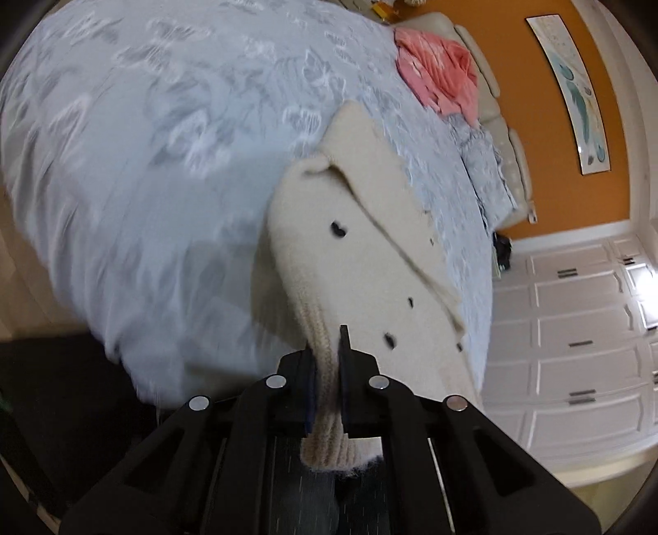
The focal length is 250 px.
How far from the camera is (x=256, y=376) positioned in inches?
8.91

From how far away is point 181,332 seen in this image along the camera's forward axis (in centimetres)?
18.5

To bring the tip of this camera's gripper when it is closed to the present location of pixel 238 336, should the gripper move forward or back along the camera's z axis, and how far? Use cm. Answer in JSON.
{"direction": "forward", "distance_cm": 8.9}

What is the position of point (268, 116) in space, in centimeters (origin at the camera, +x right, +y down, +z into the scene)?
(-7.4, -18.7, 26.9)

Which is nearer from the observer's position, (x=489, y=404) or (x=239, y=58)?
(x=239, y=58)

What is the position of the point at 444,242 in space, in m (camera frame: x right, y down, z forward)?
(0.338, -0.072, 0.681)

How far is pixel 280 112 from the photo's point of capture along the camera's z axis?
28.4cm

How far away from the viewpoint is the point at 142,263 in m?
0.16

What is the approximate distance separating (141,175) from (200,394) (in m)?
0.20

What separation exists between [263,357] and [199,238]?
0.13 meters

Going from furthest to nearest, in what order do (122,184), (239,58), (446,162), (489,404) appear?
(489,404), (446,162), (239,58), (122,184)

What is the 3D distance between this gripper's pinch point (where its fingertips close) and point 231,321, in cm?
12.4

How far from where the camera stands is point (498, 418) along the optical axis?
1208 mm

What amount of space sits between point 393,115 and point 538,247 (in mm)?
2498

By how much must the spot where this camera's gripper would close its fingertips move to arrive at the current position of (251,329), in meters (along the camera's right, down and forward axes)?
(-0.073, 0.024, 0.098)

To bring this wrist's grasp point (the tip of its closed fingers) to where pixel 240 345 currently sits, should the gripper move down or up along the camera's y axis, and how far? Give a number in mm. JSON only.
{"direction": "down", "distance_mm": 38}

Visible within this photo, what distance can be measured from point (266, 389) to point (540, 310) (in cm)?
238.2

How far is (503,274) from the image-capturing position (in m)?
2.15

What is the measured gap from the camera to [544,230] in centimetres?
187.2

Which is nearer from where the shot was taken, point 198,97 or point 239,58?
point 198,97

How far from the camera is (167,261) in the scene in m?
0.18

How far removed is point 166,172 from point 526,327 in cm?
232.2

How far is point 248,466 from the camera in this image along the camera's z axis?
39mm

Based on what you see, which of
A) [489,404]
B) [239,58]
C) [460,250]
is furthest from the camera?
[489,404]

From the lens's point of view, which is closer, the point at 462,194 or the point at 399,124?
the point at 399,124

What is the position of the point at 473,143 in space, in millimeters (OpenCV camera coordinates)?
(902, -772, 1254)

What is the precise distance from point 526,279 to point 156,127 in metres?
2.71
